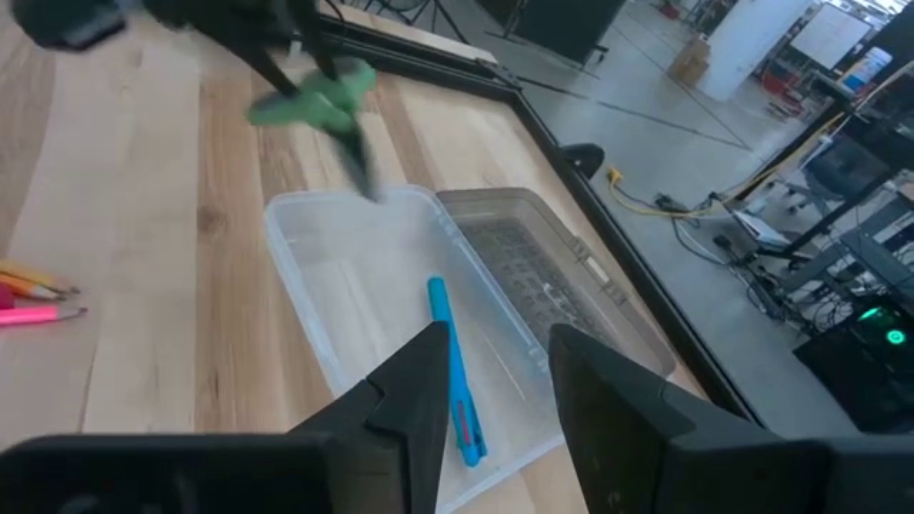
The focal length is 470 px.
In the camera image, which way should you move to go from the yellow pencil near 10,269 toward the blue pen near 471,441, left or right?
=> Right
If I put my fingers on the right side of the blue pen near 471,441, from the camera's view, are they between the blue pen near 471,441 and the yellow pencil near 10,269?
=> No
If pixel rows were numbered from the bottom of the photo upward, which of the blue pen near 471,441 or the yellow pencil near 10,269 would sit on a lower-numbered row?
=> The blue pen
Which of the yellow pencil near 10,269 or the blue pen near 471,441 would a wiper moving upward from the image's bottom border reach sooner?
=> The blue pen
